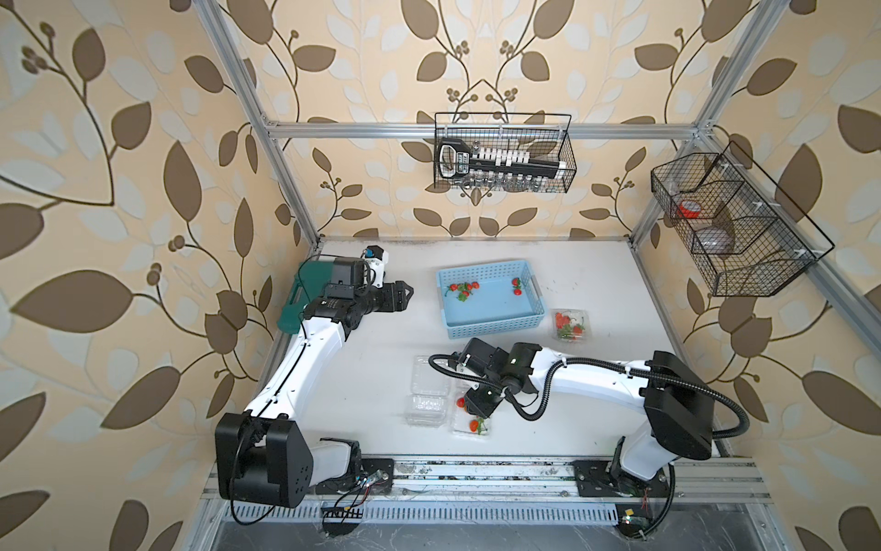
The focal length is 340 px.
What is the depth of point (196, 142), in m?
0.73
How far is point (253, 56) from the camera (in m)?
0.82
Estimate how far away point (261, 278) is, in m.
0.97
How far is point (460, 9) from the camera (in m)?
0.75
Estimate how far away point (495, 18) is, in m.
0.76
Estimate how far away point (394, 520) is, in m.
0.71
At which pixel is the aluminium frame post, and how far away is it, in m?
(209, 11), 0.730 m
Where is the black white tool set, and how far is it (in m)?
(480, 168), 0.880 m
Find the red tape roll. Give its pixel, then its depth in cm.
(690, 209), 82.8 cm
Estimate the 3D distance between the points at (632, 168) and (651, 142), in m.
0.09
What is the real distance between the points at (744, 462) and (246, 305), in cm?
128.2
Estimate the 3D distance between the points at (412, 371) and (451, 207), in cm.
56.2
